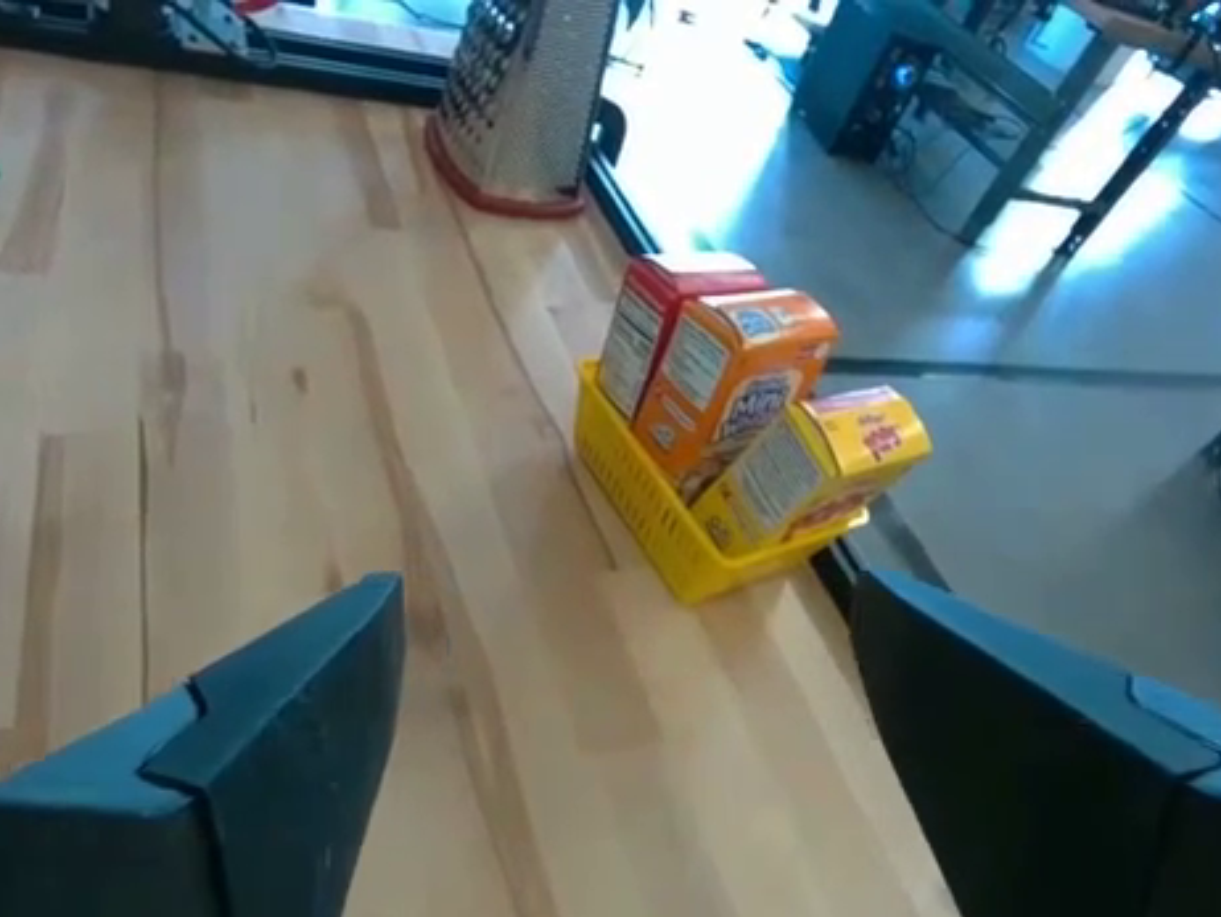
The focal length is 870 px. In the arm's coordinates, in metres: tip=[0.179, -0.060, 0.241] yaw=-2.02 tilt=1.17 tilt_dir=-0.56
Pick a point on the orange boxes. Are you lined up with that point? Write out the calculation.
Orange boxes: at (746, 397)
Where the gripper would land if it went straight down: below the picture
Error right in the picture ≈ 0.119 m
Error up in the picture ≈ 0.263 m
Picture right, in the arm's axes = (cos(yaw), sin(yaw)) = (cos(-2.02), sin(-2.02)) = (-0.434, -0.901)
Picture up, in the arm's axes = (-sin(yaw), cos(yaw)) = (0.901, -0.434)
Move = error right × picture right + error up × picture up = 0.119 × (-0.434, -0.901) + 0.263 × (0.901, -0.434) = (0.185, -0.221) m
New position = tip + move = (0.179, -0.060) + (0.185, -0.221) = (0.364, -0.281) m
Length of the move = √(0.185² + (-0.221)²) = 0.288 m
Lined up (within 0.02 m)? 0.288 ≥ 0.02, so no
